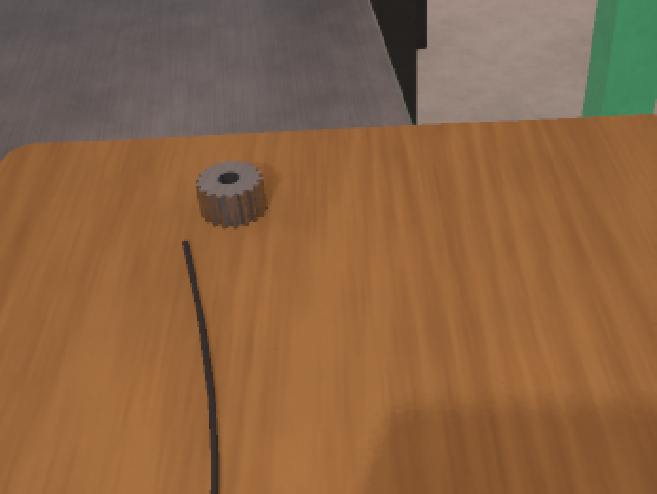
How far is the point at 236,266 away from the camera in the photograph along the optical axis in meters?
0.404

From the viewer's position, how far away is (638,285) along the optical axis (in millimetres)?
373

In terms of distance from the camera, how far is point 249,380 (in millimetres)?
344

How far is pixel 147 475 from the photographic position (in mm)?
310

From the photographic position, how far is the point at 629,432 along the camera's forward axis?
1.008 ft

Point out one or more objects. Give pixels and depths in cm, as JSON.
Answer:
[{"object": "gear", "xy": [230, 194], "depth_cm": 41.9}]

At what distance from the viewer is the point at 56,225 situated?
1.446ft

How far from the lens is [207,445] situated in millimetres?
319

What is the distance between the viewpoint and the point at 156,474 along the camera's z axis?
0.311m
